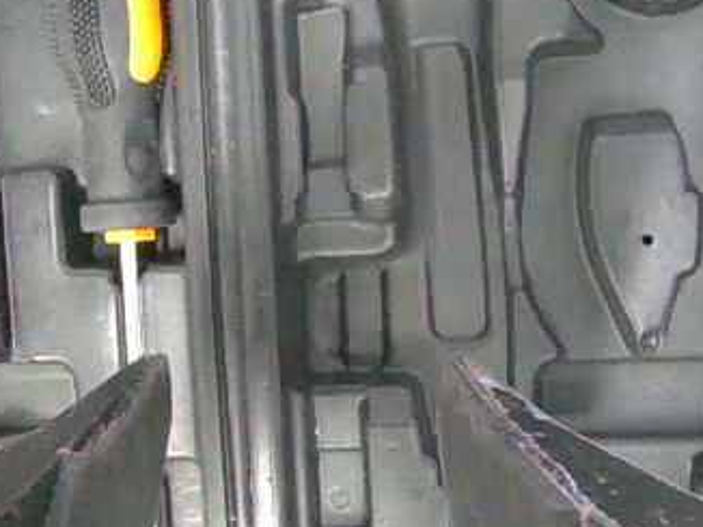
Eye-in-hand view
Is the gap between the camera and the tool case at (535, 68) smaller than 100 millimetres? no
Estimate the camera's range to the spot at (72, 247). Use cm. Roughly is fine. 22 centimetres
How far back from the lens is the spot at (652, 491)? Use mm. 88 millimetres
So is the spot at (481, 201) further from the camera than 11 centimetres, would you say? yes
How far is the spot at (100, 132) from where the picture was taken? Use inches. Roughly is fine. 8 inches
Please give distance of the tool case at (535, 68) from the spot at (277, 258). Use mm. 82 millimetres
